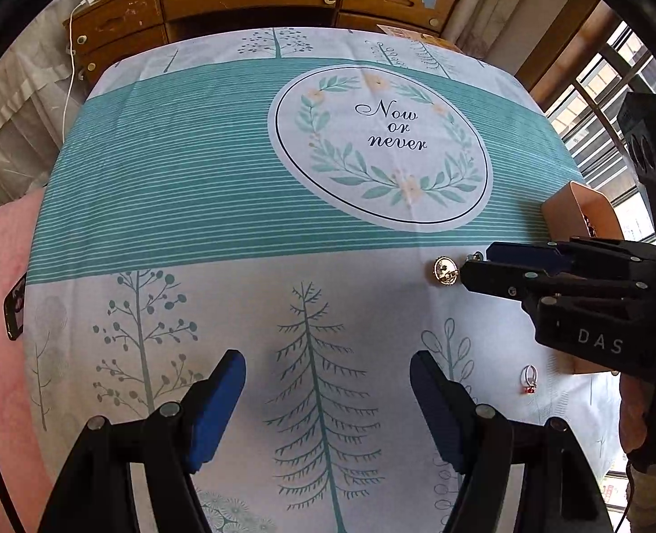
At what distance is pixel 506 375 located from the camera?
0.515 ft

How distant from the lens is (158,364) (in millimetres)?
131

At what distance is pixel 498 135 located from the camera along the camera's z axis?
0.242 metres

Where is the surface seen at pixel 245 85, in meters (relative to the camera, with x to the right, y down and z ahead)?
(-0.075, -0.170, 0.210)

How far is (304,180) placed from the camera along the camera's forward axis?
181 mm

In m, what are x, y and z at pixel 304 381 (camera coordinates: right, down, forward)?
(-0.013, 0.062, 0.141)

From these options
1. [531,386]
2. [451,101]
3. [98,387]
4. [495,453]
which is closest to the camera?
[495,453]

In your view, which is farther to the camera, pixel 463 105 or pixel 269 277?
pixel 463 105

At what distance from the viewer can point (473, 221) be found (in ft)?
0.631

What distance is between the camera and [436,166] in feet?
0.670

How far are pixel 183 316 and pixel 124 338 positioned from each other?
0.045 meters

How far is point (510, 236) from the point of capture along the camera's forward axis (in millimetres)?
195

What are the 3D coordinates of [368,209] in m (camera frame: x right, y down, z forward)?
(0.027, -0.038, 0.180)

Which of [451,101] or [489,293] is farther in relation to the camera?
[451,101]

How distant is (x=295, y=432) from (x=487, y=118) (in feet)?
1.165

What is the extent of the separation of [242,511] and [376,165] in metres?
0.250

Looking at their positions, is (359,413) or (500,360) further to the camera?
(500,360)

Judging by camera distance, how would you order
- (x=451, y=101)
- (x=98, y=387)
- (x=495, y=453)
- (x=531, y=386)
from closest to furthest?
(x=495, y=453)
(x=98, y=387)
(x=531, y=386)
(x=451, y=101)

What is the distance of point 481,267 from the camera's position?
0.456 feet

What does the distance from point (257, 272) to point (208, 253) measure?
3.3 cm

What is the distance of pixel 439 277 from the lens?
0.169m

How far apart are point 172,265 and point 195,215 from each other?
0.117 feet

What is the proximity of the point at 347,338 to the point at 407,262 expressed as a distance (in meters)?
0.062
